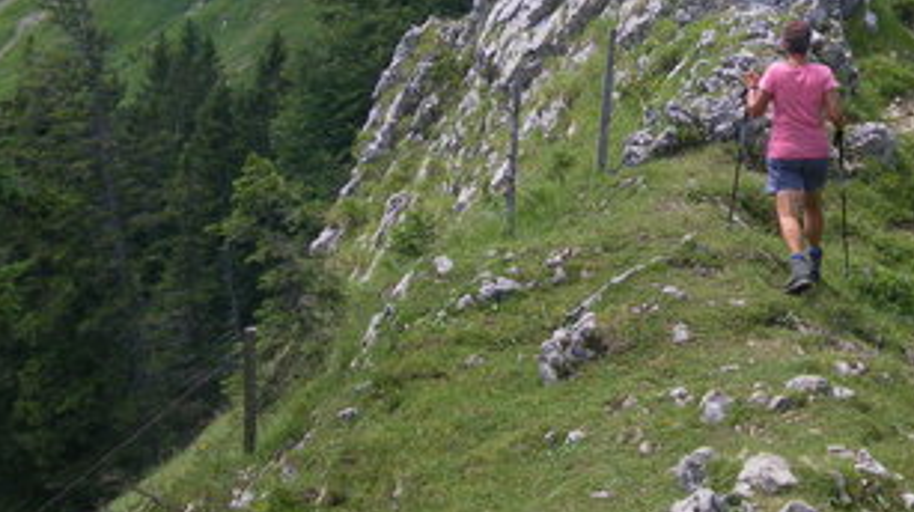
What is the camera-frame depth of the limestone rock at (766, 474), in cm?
650.0
